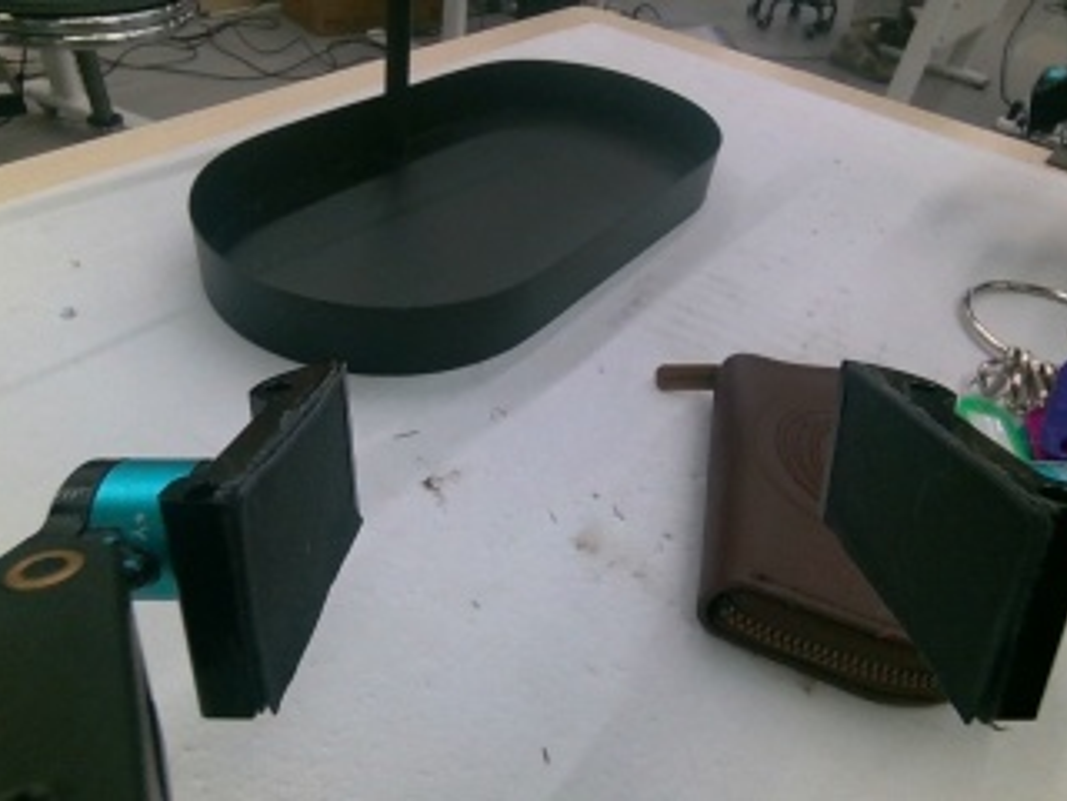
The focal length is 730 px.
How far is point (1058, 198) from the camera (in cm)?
45.8
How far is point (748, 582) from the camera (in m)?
0.18
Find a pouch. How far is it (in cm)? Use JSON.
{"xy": [778, 502], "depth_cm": 20.0}
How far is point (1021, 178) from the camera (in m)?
0.48
